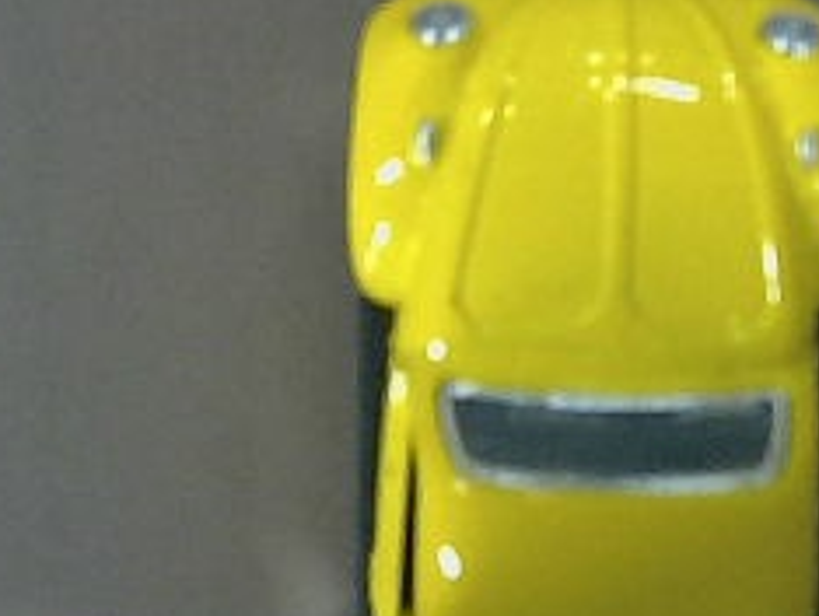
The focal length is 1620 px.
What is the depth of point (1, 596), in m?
0.178
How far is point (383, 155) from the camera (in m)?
0.143
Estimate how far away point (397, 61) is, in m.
0.144
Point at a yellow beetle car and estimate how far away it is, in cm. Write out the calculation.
Pixel: (593, 453)
Opposite edges: (372, 465), (816, 493)
Size in pixels = √((816 - 372)² + (493 - 465)²) = 445 px
True size ≈ 3.9 cm
Distance from the camera = focal length × true size / size in pixels = 1620 × 3.9 / 445 = 14.2 cm
